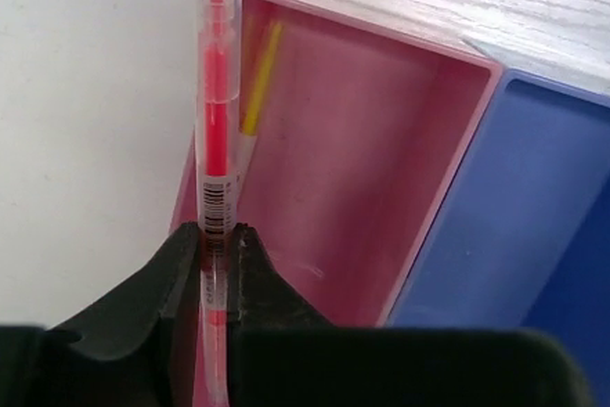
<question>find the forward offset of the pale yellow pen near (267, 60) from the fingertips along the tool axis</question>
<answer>8.9 cm</answer>
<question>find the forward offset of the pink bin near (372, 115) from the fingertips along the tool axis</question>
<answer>7.4 cm</answer>
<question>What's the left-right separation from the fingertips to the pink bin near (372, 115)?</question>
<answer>5.8 cm to the right</answer>
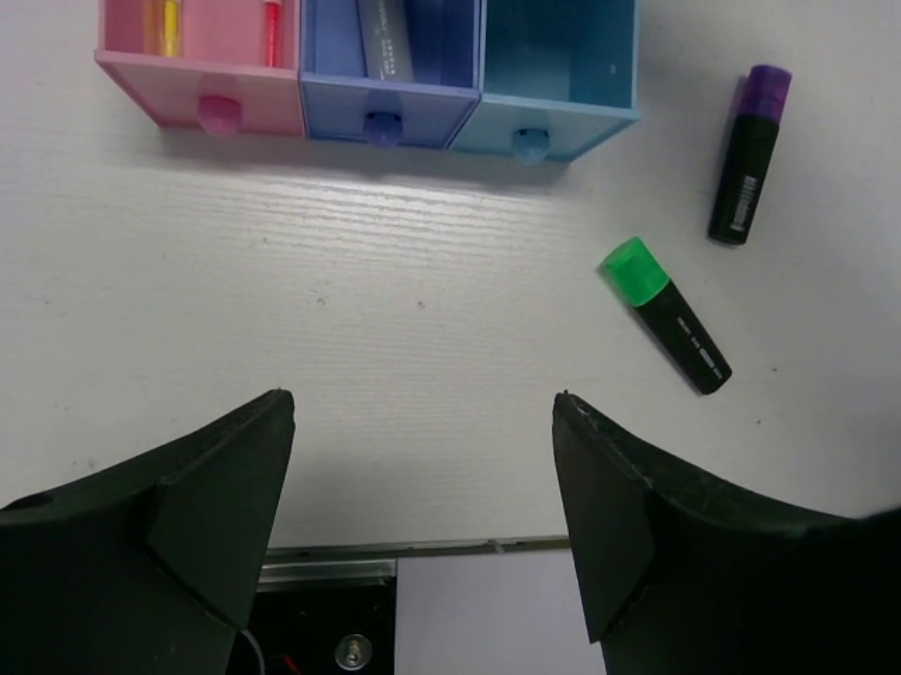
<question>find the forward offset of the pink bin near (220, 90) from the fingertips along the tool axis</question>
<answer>14.4 cm</answer>
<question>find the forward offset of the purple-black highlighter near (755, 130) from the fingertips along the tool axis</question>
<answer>22.0 cm</answer>
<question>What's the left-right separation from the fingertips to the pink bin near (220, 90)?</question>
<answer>8.7 cm to the left</answer>
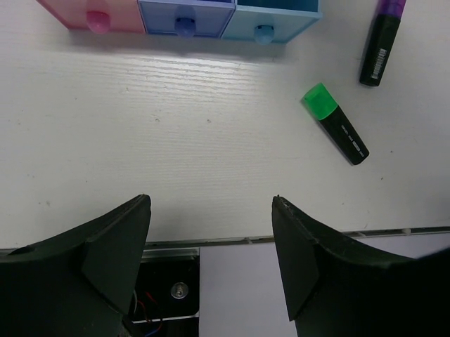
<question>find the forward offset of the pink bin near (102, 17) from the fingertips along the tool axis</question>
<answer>15.9 cm</answer>
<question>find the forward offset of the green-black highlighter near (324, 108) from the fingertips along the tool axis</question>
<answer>16.2 cm</answer>
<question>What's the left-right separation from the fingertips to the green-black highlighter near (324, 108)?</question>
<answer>11.9 cm to the right</answer>
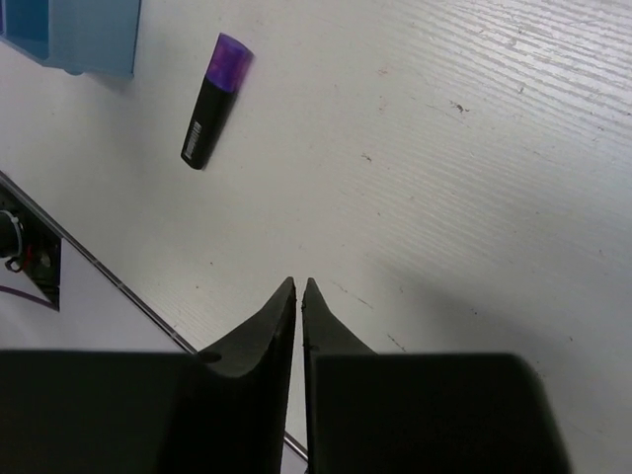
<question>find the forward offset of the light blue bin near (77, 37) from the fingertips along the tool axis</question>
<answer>23.5 cm</answer>
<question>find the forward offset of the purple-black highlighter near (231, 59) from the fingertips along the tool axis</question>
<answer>19.2 cm</answer>
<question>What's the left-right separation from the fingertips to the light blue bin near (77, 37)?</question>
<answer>18.4 cm to the left</answer>
